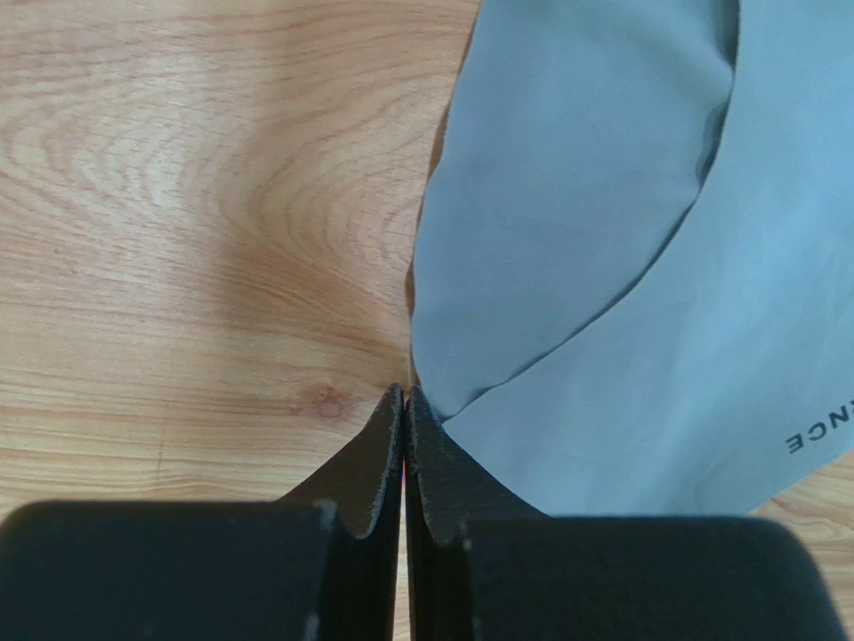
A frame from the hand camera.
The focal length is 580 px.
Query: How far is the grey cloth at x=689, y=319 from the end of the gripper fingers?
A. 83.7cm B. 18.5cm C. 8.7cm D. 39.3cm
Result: C
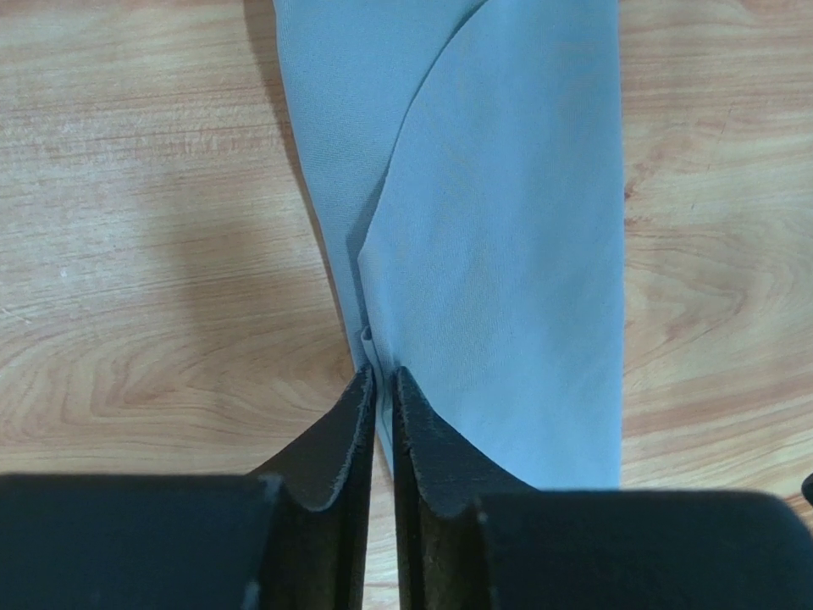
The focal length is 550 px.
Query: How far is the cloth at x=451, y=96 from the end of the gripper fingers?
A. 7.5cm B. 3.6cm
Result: A
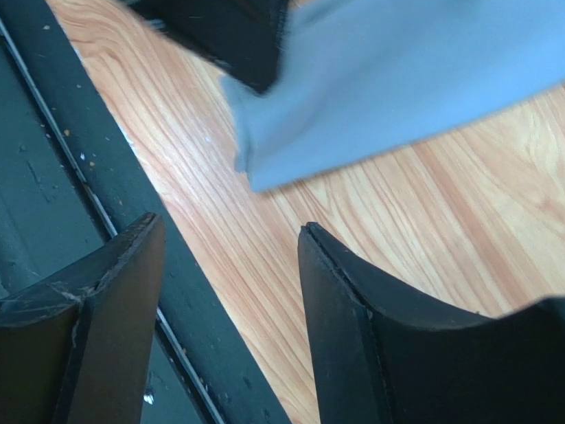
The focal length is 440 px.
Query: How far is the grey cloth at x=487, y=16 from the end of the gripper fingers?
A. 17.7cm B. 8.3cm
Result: A
